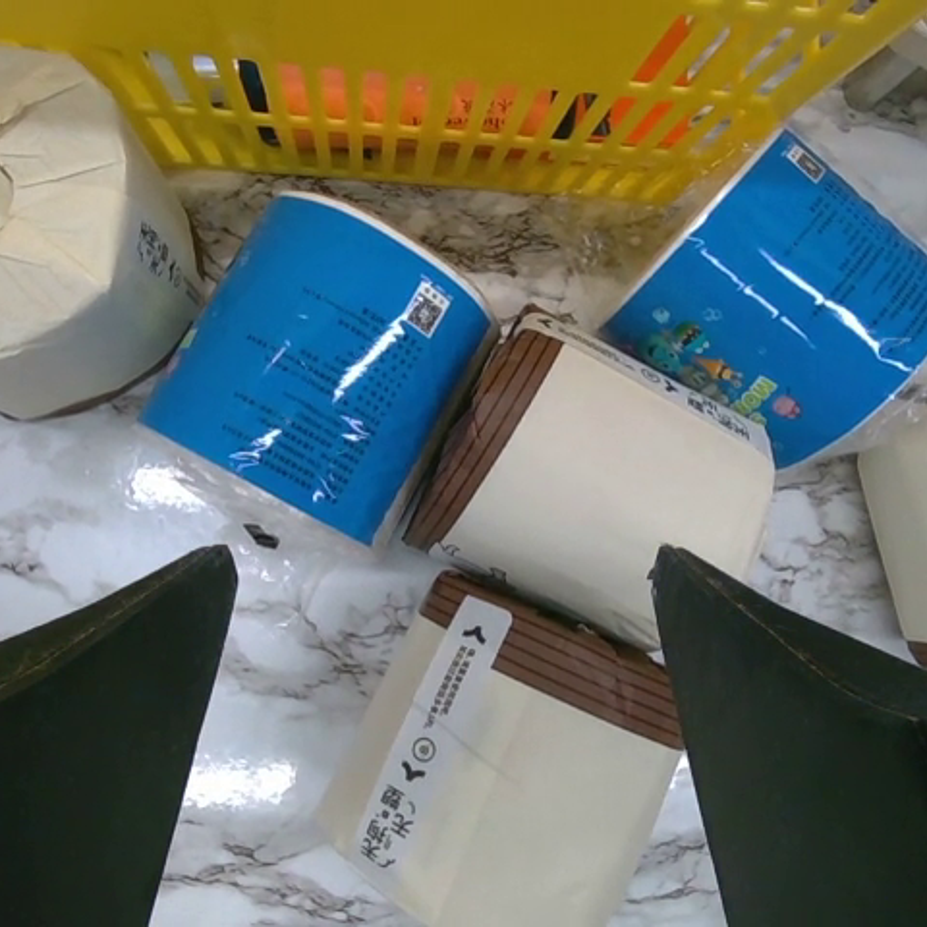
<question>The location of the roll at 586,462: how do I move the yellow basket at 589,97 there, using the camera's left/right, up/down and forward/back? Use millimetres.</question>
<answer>Left: 6 millimetres, down: 138 millimetres, back: 28 millimetres.</answer>
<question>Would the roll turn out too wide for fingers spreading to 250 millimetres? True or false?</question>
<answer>False.</answer>
